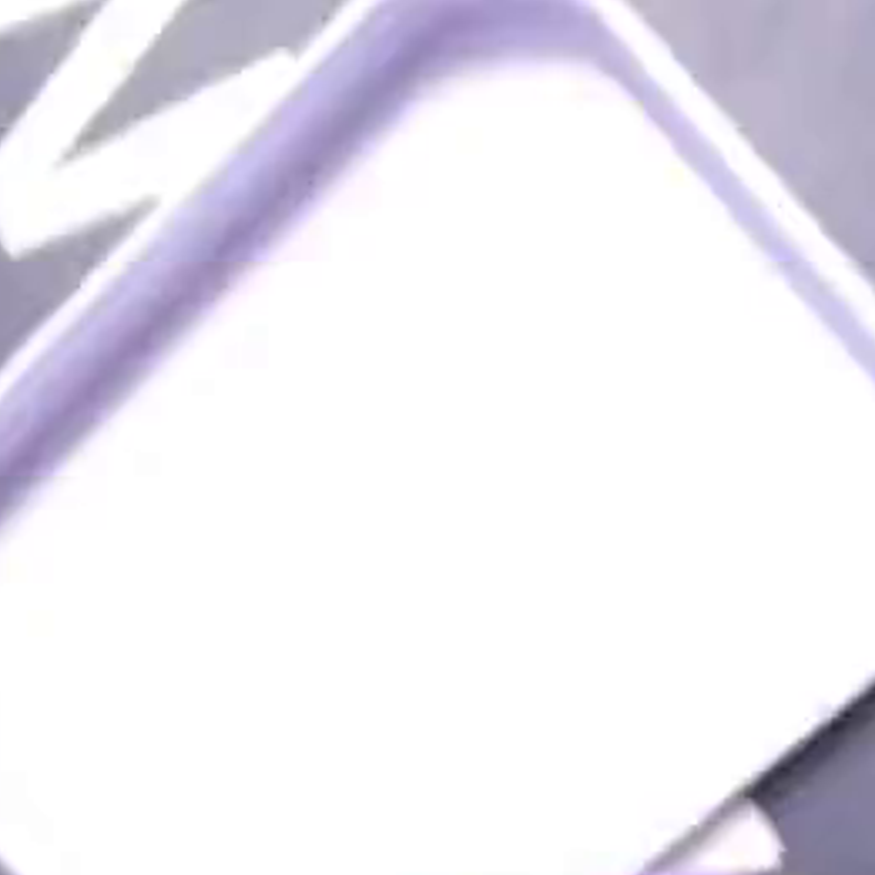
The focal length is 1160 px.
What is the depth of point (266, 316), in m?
0.14
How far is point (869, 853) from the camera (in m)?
0.13
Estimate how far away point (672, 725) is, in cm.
13.3
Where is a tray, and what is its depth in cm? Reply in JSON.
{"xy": [21, 501], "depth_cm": 14.2}
